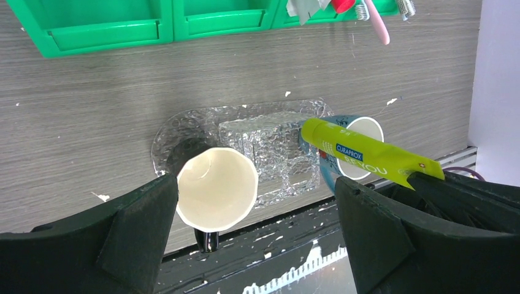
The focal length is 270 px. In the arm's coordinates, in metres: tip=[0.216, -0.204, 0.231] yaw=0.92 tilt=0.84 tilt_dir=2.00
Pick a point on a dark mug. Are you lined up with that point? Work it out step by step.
Dark mug: pixel (217, 174)
Spot straight below the gripper: (200, 151)
Gap right in the picture ≈ 0.021 m
Gap up in the picture ≈ -0.029 m
Picture right, in the arm's axes = (cos(yaw), sin(yaw)) = (cos(0.92), sin(0.92)) = (0.606, 0.796)
Picture up, in the arm's axes = (-sin(yaw), cos(yaw)) = (-0.796, 0.606)
Move = gap right * picture right + gap up * picture up = 0.021 * (0.606, 0.796) + (-0.029) * (-0.796, 0.606) = (0.036, -0.001) m
Goal = tip + move = (0.216, -0.204) + (0.036, -0.001) = (0.252, -0.205) m
Distance to move = sqrt(0.036^2 + (-0.001)^2) = 0.036 m
Lined up (within 0.02 m)? 0.036 >= 0.02, so no
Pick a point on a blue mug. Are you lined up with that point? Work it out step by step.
Blue mug: pixel (363, 125)
Spot straight below the gripper: (200, 151)
Gap right in the picture ≈ 0.219 m
Gap up in the picture ≈ 0.017 m
Picture right, in the arm's axes = (cos(yaw), sin(yaw)) = (cos(0.92), sin(0.92)) = (0.606, 0.796)
Picture up, in the arm's axes = (-sin(yaw), cos(yaw)) = (-0.796, 0.606)
Move = gap right * picture right + gap up * picture up = 0.219 * (0.606, 0.796) + 0.017 * (-0.796, 0.606) = (0.119, 0.185) m
Goal = tip + move = (0.216, -0.204) + (0.119, 0.185) = (0.335, -0.019) m
Distance to move = sqrt(0.119^2 + 0.185^2) = 0.220 m
Lined up (within 0.02 m)? 0.220 >= 0.02, so no
